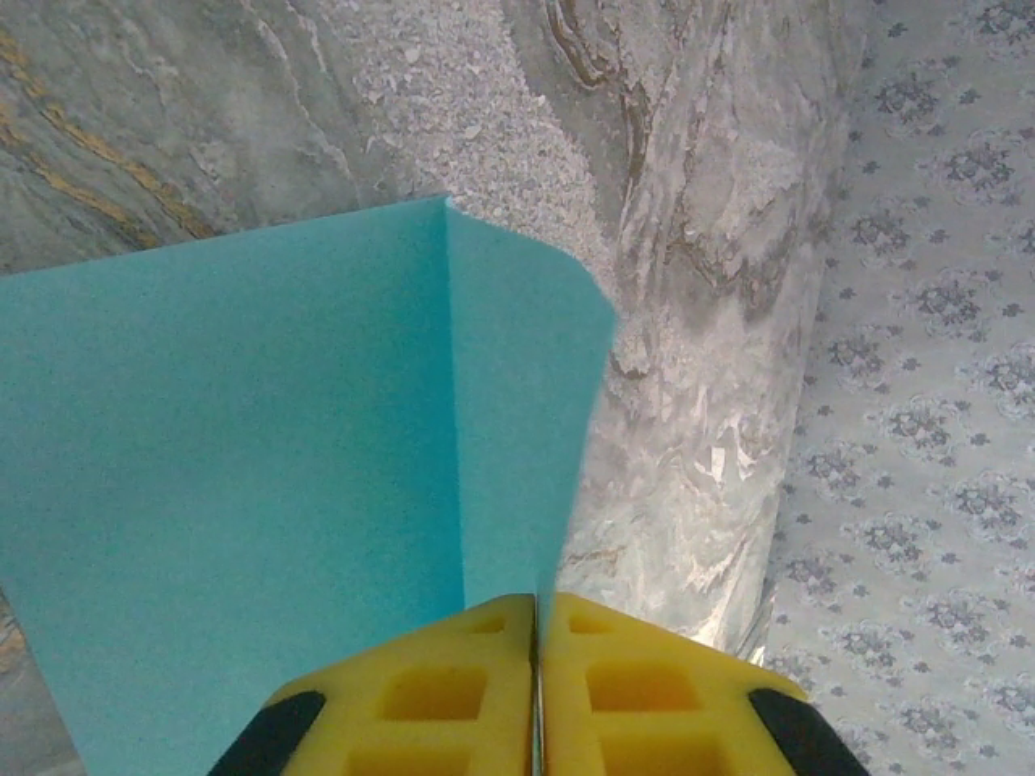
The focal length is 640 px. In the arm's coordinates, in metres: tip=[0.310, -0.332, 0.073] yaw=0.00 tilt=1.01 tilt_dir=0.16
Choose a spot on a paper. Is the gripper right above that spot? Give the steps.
Paper: pixel (293, 443)
Where the gripper would land: (299, 528)
Gap right in the picture ≈ 0.001 m
Gap up in the picture ≈ 0.017 m
Picture right, in the arm's axes = (cos(yaw), sin(yaw)) = (cos(0.00), sin(0.00)) = (1.000, 0.000)
Picture up, in the arm's axes = (-sin(yaw), cos(yaw)) = (0.000, 1.000)
Move = gap right × picture right + gap up × picture up = 0.001 × (1.000, 0.000) + 0.017 × (0.000, 1.000) = (0.001, 0.017) m
Target = tip + move = (0.310, -0.332) + (0.001, 0.017) = (0.311, -0.315) m
Length of the move = √(0.001² + 0.017²) = 0.017 m
Lined up (within 0.02 m)? 0.017 < 0.02, so yes
